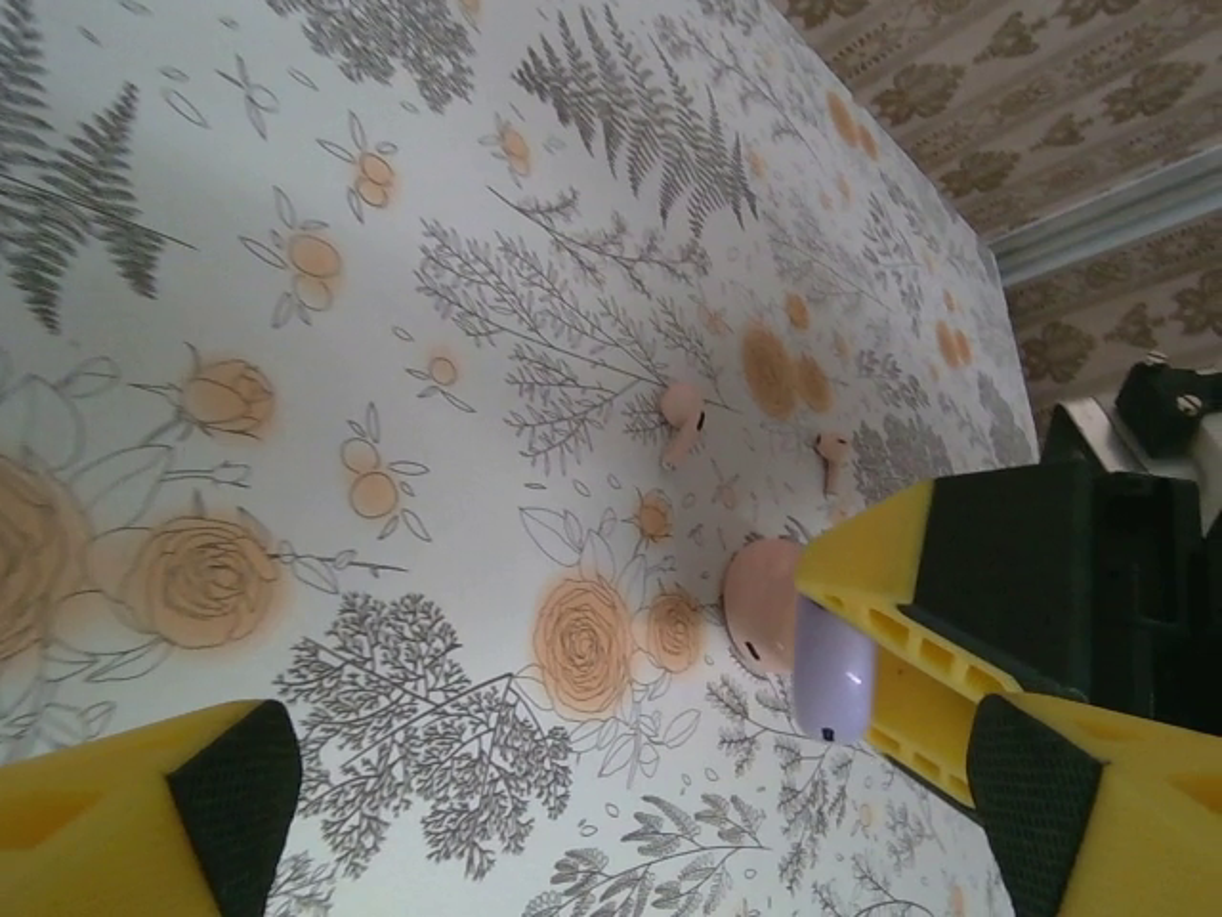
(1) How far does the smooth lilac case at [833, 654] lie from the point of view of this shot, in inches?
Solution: 7.2 in
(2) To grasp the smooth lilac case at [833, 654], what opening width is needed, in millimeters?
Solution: 19 mm
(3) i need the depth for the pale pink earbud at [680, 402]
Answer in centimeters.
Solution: 27.2 cm
